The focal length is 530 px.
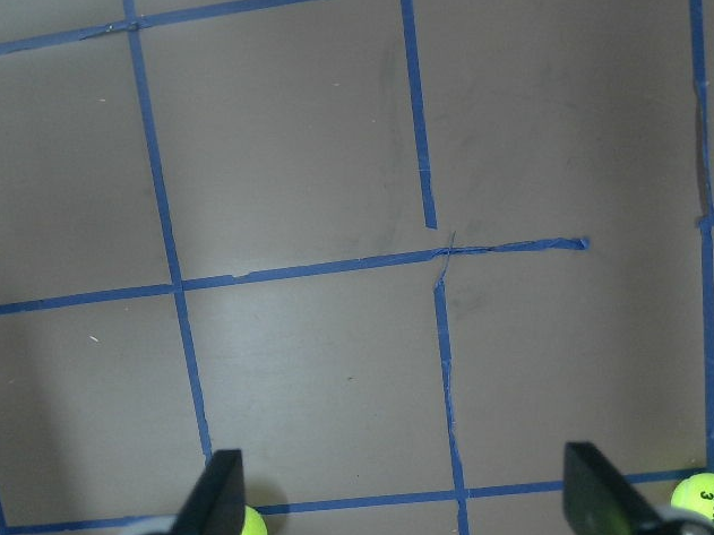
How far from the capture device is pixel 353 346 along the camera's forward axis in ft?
1.639

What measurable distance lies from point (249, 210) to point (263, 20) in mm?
165

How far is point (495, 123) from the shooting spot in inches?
18.01

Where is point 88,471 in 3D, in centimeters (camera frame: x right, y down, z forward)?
(-27.6, 21.0, 54.0)

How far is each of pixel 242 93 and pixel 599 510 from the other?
43.5 cm

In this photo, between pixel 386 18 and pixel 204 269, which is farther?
pixel 204 269

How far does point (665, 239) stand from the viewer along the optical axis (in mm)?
463

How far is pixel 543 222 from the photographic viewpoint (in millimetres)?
468

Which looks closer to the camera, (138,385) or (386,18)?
(386,18)

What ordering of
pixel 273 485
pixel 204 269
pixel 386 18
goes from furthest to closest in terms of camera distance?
1. pixel 273 485
2. pixel 204 269
3. pixel 386 18

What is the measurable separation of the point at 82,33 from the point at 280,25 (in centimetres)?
17.9

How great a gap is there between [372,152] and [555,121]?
160mm

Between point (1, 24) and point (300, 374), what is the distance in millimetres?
420

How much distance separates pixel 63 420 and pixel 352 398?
29.5 cm

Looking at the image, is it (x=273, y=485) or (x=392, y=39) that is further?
(x=273, y=485)

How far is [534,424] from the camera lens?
0.500m

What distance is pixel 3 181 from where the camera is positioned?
1.627 ft

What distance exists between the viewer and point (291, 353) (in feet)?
1.656

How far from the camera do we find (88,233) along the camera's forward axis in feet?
1.636

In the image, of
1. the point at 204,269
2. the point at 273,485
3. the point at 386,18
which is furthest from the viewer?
the point at 273,485

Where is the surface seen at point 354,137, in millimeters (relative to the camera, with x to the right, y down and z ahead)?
(-2, -116, 468)

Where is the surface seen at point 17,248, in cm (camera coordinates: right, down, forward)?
(-32.7, -1.9, 50.6)

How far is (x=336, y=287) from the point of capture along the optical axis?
49.1 centimetres
